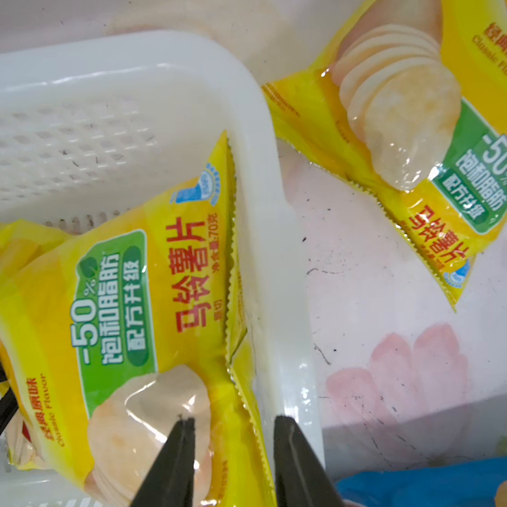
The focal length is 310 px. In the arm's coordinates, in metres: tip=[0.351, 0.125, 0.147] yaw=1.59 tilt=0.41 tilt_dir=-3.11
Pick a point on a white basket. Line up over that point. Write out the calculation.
White basket: at (51, 134)
Going straight down, the gripper lands at: (234, 321)
Offset right in the image ≈ -0.083 m
Offset up in the image ≈ 0.100 m
Image right, in the arm's axes = (cos(yaw), sin(yaw)) = (cos(1.59), sin(1.59)) = (-0.019, 1.000)
Image up, in the arm's axes = (-sin(yaw), cos(yaw)) = (-1.000, -0.019)
Move = offset right × image right + offset up × image up = -0.083 × (-0.019, 1.000) + 0.100 × (-1.000, -0.019) = (-0.098, -0.085) m
New position = tip + move = (0.351, 0.125) + (-0.098, -0.085) = (0.253, 0.040) m
Distance to move = √((-0.098)² + (-0.085)²) = 0.130 m
Lined up to begin with (within 0.02 m)? 0.130 ≥ 0.02, so no
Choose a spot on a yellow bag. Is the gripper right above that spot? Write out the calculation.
Yellow bag: at (110, 313)
Going straight down, the gripper lands at: (234, 321)
Offset right in the image ≈ -0.054 m
Offset up in the image ≈ 0.026 m
Image right, in the arm's axes = (cos(yaw), sin(yaw)) = (cos(1.59), sin(1.59)) = (-0.019, 1.000)
Image up, in the arm's axes = (-sin(yaw), cos(yaw)) = (-1.000, -0.019)
Move = offset right × image right + offset up × image up = -0.054 × (-0.019, 1.000) + 0.026 × (-1.000, -0.019) = (-0.025, -0.054) m
New position = tip + move = (0.351, 0.125) + (-0.025, -0.054) = (0.326, 0.071) m
Distance to move = √((-0.025)² + (-0.054)²) = 0.060 m
Lined up (within 0.02 m)? 0.060 ≥ 0.02, so no
